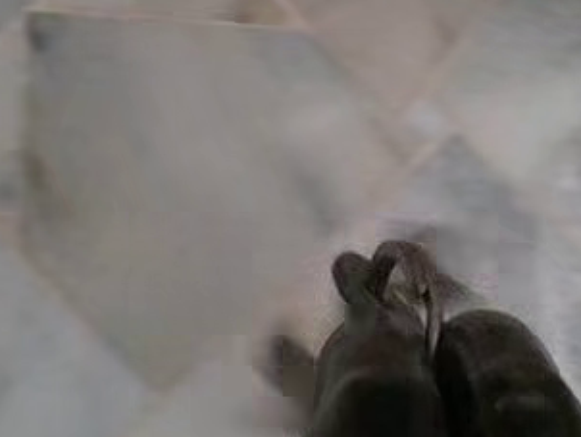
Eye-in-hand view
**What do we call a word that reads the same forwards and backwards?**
A word that reads the same in both directions is called a palindrome.

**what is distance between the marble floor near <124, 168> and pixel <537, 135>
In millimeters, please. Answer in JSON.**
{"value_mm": 352}

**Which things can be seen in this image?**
A pale tiled floor and dark, rounded gripper-like parts with a thin loop between them can be seen.

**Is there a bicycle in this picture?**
No, there is no bicycle in the picture.

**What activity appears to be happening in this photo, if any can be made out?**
Moving over a bare floor

